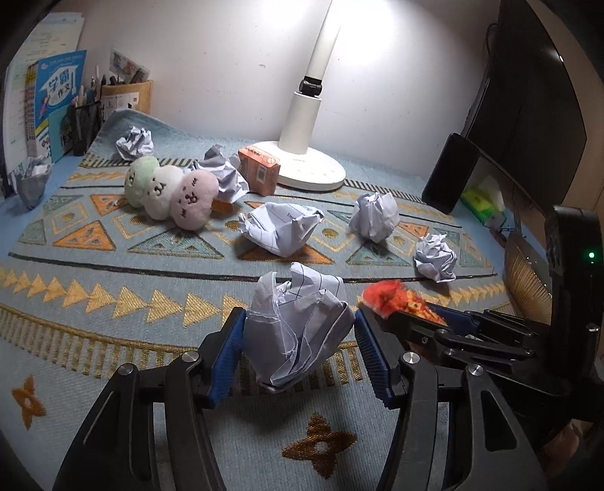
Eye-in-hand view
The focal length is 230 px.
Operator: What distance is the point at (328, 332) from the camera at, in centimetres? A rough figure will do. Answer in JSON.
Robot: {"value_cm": 9}
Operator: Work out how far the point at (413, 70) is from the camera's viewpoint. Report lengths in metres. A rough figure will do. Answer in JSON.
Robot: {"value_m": 0.31}
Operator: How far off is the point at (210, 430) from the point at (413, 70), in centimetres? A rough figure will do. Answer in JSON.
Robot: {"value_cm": 58}
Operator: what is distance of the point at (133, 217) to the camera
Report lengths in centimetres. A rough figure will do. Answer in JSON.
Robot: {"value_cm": 18}
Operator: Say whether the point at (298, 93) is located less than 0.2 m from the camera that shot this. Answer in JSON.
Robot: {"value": false}
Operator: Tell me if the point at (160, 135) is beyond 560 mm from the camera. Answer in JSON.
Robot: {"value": false}
